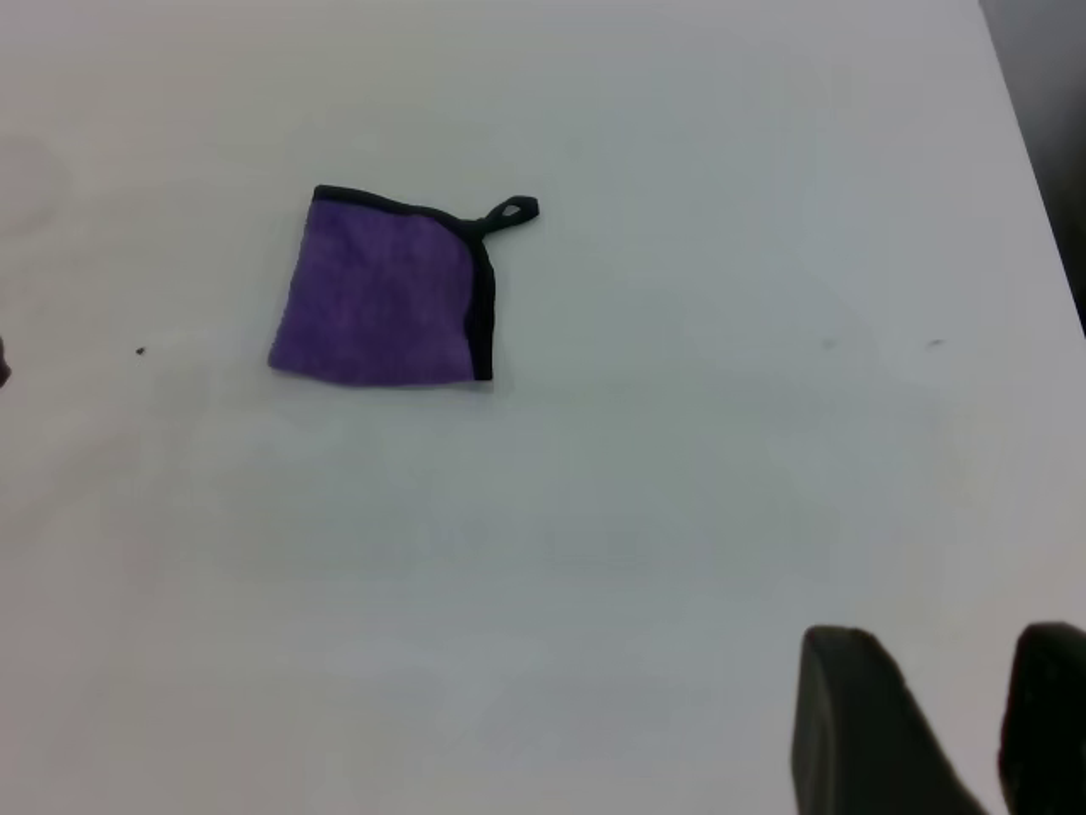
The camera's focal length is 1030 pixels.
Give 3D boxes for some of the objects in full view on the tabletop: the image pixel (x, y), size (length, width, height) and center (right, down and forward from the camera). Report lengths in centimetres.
- purple cloth: [377, 297], [10.4, 10.4, 1.9], [-8.6, -6.1, 56.6] cm

